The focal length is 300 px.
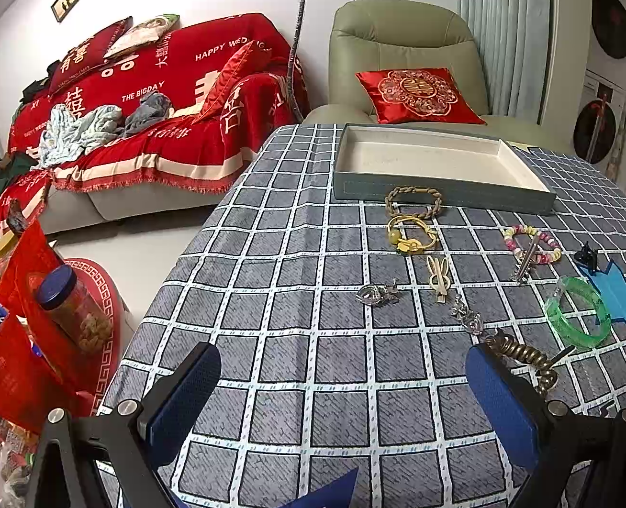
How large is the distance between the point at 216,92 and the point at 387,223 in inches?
42.25

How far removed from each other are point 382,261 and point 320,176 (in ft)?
0.60

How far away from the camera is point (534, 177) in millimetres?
331

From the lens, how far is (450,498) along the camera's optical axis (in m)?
0.11

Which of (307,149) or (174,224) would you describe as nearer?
(307,149)

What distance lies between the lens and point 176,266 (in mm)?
272

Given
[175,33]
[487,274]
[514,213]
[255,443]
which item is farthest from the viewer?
[175,33]

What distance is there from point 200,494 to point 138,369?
0.10m

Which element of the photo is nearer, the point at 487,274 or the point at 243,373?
the point at 243,373

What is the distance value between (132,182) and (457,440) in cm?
130.5

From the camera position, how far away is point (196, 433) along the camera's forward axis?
0.15 meters

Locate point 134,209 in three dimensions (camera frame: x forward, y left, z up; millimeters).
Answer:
(1177, 828, 205)

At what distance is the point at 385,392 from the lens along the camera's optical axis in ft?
0.55

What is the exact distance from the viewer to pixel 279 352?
0.653ft

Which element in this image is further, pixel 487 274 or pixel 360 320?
pixel 487 274

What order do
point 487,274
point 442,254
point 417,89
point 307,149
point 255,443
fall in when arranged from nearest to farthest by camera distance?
point 255,443, point 487,274, point 442,254, point 307,149, point 417,89

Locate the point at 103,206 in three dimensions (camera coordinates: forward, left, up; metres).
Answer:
(1.149, 1.015, 0.228)

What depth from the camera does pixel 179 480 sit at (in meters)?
0.13

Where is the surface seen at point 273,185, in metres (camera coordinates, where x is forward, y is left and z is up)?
(0.385, 0.053, 0.091)

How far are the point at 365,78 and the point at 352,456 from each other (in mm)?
1272

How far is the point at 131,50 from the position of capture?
121.0cm

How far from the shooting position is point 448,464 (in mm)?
123

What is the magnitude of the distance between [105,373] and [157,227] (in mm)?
1127
